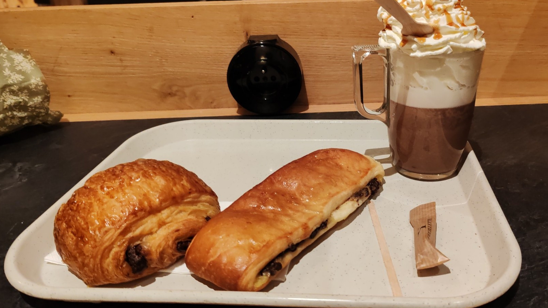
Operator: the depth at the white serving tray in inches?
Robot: 13.7 inches
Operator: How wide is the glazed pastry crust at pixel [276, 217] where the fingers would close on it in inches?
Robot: 2.2 inches
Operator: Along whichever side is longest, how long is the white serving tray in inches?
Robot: 14.1 inches
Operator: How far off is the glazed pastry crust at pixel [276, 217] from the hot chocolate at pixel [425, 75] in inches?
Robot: 6.4 inches
